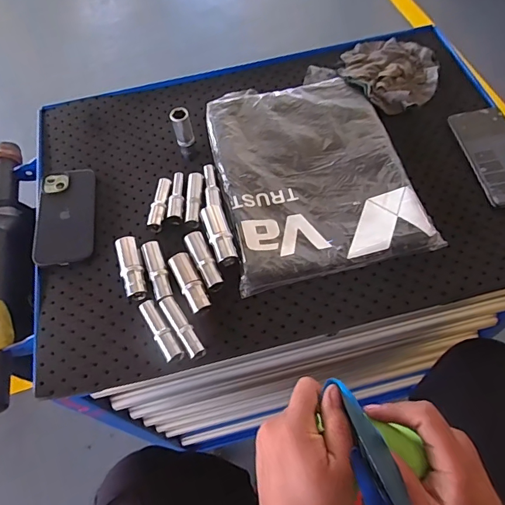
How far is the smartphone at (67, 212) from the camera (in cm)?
57.7
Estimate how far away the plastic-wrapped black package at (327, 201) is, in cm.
58.1
